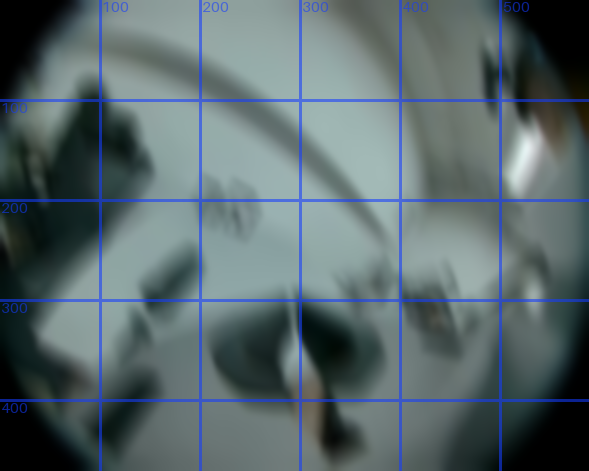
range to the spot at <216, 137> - 72.7 cm
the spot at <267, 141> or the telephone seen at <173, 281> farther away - the spot at <267, 141>
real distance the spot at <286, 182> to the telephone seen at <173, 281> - 101.9 cm
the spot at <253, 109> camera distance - 73.6 cm
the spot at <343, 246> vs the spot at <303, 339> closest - the spot at <303, 339>
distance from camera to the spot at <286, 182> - 107.7 cm
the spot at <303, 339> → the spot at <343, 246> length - 181.5 cm
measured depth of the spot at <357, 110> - 89.6 cm
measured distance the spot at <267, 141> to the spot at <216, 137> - 34.7 cm
